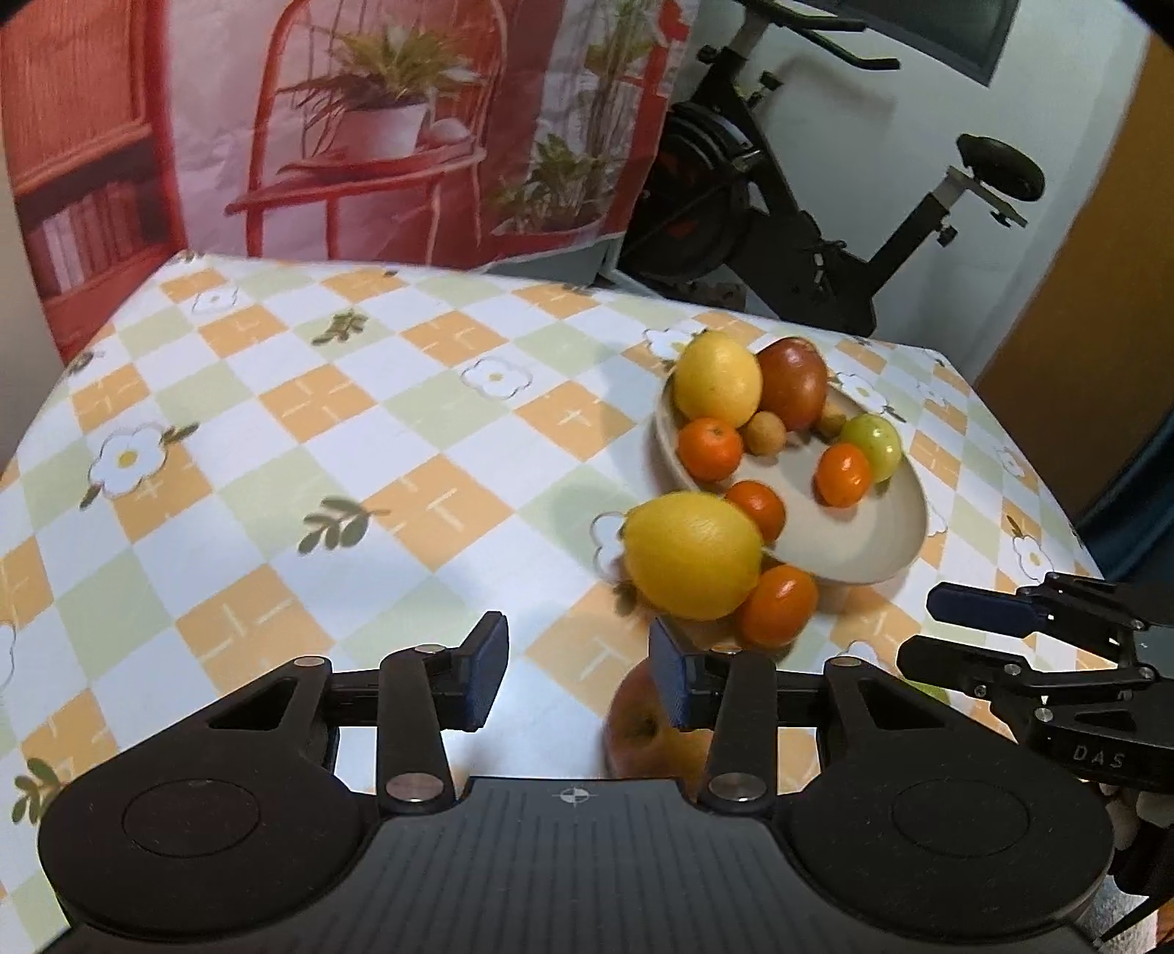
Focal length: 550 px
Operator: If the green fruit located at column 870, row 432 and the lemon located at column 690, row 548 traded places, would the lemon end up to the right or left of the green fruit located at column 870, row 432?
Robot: right
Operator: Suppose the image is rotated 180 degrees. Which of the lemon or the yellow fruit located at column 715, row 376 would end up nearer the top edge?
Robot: the lemon
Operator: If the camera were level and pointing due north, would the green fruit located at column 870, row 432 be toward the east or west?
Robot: east
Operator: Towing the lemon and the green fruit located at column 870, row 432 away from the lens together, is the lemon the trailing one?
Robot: yes
